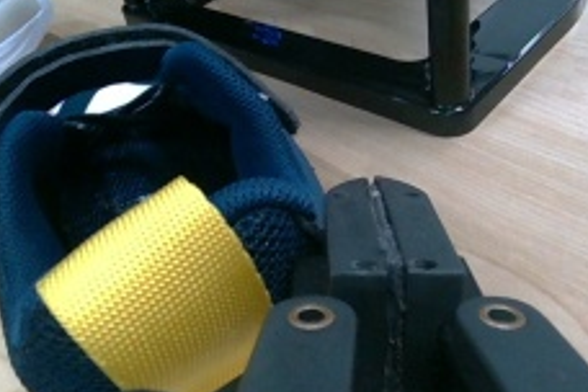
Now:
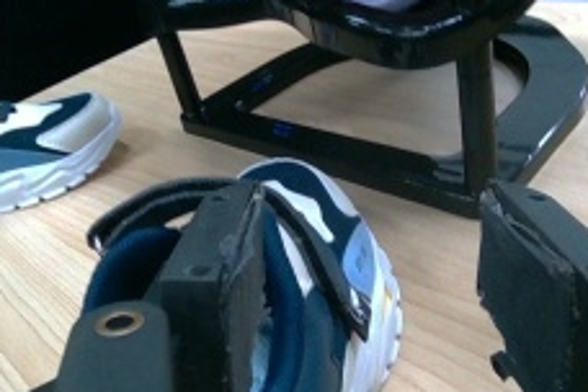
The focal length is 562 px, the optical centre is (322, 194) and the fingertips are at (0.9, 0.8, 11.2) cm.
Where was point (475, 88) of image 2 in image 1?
out of view
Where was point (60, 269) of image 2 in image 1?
out of view
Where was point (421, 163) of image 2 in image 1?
[385, 69]
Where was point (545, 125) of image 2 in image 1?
[531, 29]
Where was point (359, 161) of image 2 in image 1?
[317, 65]
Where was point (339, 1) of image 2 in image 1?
out of view
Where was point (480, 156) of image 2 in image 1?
[448, 60]
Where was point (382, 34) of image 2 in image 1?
out of view
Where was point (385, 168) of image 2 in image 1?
[345, 74]
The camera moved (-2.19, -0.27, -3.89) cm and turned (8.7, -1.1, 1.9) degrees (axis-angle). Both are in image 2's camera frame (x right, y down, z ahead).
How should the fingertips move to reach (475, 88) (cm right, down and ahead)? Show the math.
Same point in image 1: out of view, so can't triangulate
Depth by eye ~ 24.9 cm
Right of the camera = (x - centre x) * depth / focal length = (475 - 322) * 24.9 / 562 = 6.8 cm
Down from the camera = (y - centre y) * depth / focal length = (88 - 194) * 24.9 / 562 = -4.7 cm
From the fingertips = (right, down, depth) - fingertips = (6.8, -4.7, 24.9) - (0.9, 0.8, 11.2) = (5.9, -5.5, 13.7) cm
Between the fingers? no
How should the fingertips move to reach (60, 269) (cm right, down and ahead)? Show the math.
Same point in image 1: out of view, so can't triangulate
Depth by eye ~ 32.4 cm
Right of the camera = (x - centre x) * depth / focal length = (60 - 322) * 32.4 / 562 = -15.1 cm
Down from the camera = (y - centre y) * depth / focal length = (269 - 194) * 32.4 / 562 = 4.3 cm
From the fingertips = (right, down, depth) - fingertips = (-15.1, 4.3, 32.4) - (0.9, 0.8, 11.2) = (-16.0, 3.5, 21.2) cm
Between the fingers? no
